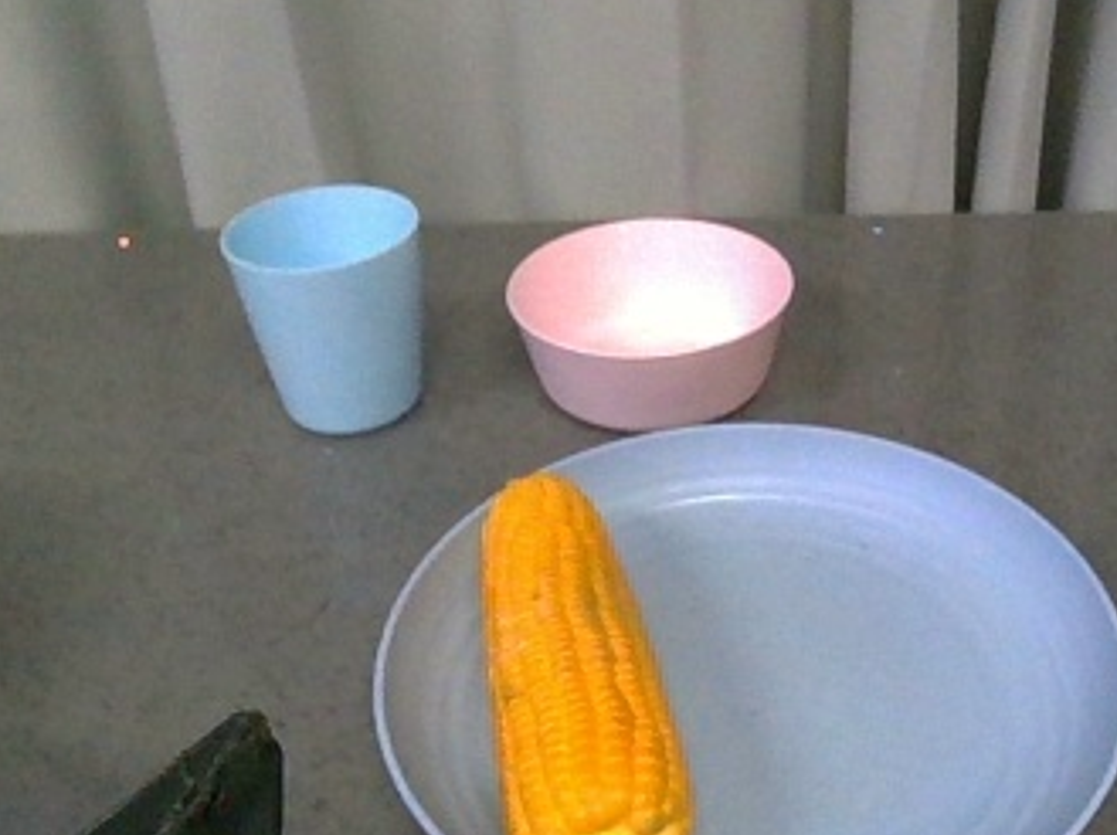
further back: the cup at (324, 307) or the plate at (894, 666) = the cup
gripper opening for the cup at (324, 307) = 6.6cm
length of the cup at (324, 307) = 10.3cm
